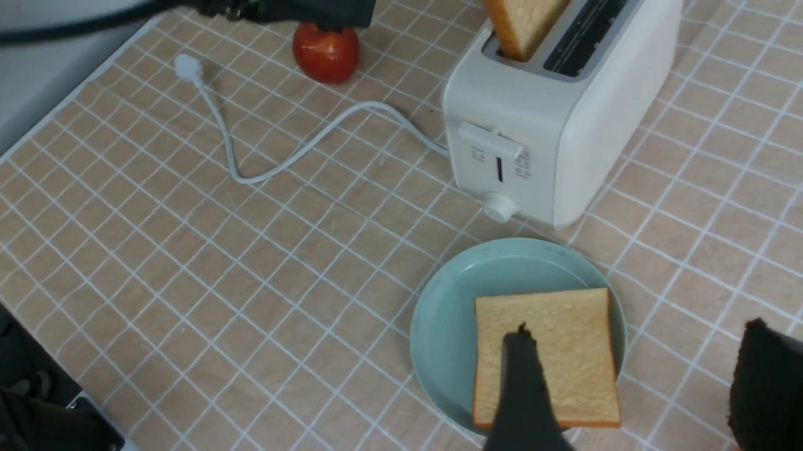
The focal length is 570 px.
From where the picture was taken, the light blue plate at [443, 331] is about 0.53 meters away.
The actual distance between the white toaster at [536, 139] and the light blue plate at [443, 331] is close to 0.20 meters.
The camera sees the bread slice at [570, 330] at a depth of 0.48 meters.
